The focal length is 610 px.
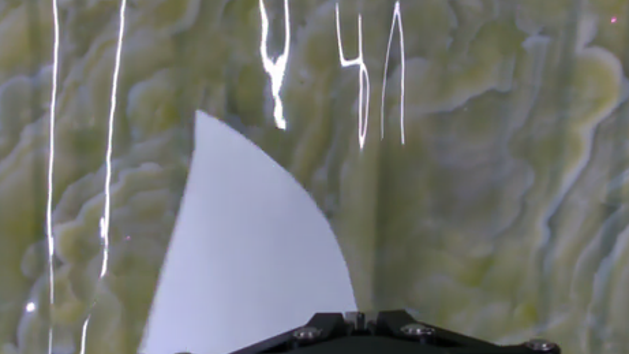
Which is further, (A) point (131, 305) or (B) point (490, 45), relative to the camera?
(A) point (131, 305)

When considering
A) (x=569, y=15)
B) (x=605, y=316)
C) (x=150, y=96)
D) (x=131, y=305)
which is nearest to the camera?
(x=569, y=15)

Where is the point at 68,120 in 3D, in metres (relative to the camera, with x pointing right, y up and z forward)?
(-0.191, 0.044, 0.500)

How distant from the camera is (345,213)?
0.455 m

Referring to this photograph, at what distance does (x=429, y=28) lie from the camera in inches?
16.44

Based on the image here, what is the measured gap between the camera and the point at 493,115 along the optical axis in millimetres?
417

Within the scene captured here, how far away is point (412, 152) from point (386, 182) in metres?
0.029

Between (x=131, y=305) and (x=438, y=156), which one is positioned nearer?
(x=438, y=156)

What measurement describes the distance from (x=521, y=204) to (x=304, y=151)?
0.526 feet

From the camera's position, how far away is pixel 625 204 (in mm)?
409

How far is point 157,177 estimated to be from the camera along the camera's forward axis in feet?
1.600

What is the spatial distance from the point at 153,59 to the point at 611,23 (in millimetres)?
325

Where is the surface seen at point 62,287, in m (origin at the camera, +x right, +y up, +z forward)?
(-0.205, -0.090, 0.526)

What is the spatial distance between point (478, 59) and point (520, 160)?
76 millimetres

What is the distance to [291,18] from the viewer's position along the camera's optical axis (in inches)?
17.36

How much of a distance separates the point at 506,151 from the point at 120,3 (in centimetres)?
30.2

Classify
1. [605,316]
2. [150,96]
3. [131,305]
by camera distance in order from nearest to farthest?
[605,316]
[150,96]
[131,305]

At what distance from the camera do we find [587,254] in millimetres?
421

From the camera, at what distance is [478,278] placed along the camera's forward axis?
1.439 ft

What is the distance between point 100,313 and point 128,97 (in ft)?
0.586

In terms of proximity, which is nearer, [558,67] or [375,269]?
[558,67]

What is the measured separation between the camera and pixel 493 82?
0.413 m

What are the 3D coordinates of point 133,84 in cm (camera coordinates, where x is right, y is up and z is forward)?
(-13.7, 7.0, 47.9)
